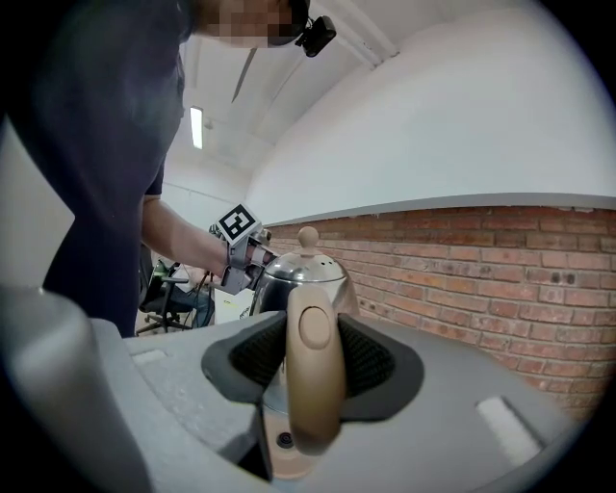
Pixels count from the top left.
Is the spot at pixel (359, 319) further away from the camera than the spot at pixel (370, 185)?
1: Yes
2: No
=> 2
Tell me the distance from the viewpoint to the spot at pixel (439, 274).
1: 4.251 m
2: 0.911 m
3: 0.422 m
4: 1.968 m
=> 3
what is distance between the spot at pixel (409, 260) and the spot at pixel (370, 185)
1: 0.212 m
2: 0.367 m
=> 2
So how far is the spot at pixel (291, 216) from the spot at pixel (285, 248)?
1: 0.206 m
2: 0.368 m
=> 2
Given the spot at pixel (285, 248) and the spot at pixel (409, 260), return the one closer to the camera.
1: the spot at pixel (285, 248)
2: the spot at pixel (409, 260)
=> 2
